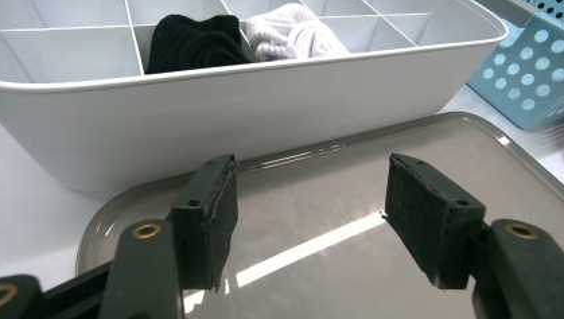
Checking: how far is pixel (x=148, y=93) from my camera right now?

114 mm

Which one is farther, camera-wise: pixel (x=408, y=116) or pixel (x=257, y=284)?

pixel (x=408, y=116)

Which is more close to camera, pixel (x=391, y=28) or pixel (x=144, y=89)?

pixel (x=144, y=89)

What's the 3D distance pixel (x=303, y=26) to pixel (x=257, y=284)?

156 mm

